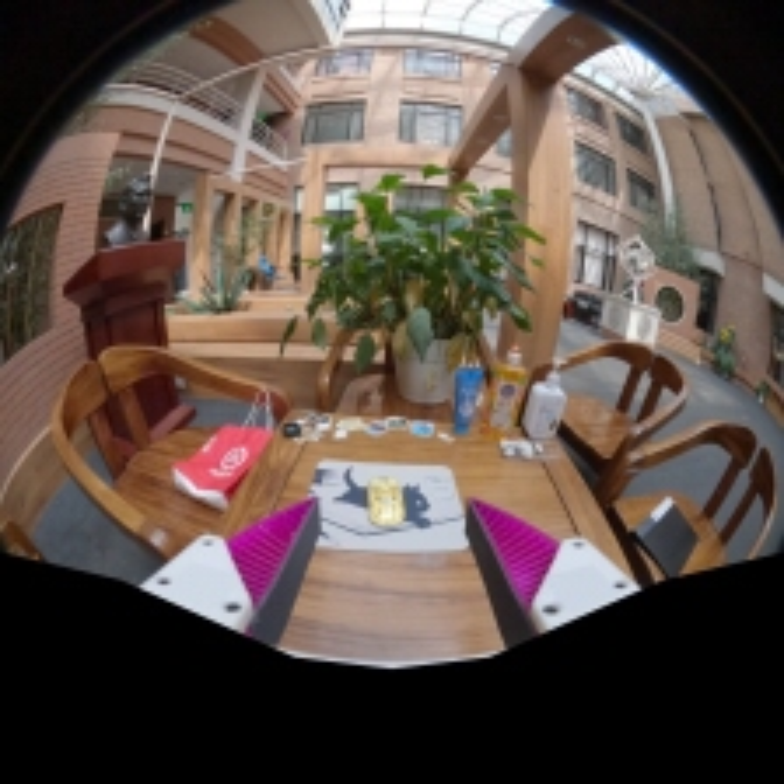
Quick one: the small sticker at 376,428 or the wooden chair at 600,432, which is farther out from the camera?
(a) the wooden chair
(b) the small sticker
a

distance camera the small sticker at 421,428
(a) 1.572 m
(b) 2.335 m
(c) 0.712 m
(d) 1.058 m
c

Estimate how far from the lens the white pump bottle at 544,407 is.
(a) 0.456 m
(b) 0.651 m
b

